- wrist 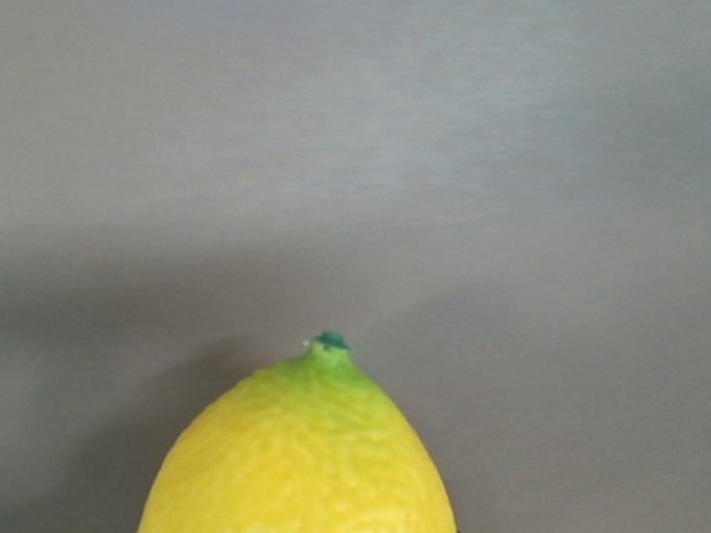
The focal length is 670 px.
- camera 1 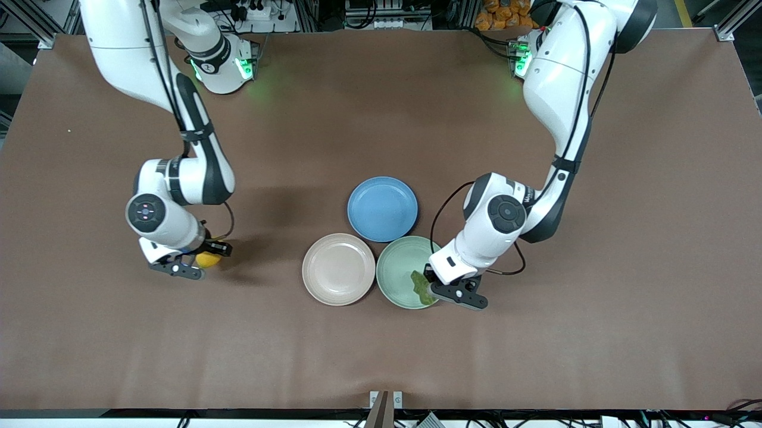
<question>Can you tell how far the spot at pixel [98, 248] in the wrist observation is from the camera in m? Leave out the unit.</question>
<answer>0.178</answer>
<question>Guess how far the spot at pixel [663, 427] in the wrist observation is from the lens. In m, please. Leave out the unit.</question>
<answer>0.202</answer>
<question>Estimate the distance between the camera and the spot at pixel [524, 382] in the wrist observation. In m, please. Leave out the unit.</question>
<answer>0.195</answer>
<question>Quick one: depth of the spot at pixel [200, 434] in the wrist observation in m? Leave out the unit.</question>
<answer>0.119</answer>
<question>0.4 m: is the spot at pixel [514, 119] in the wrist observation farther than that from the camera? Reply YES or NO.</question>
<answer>NO.</answer>
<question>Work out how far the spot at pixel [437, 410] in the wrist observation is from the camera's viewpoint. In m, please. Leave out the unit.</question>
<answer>0.192</answer>
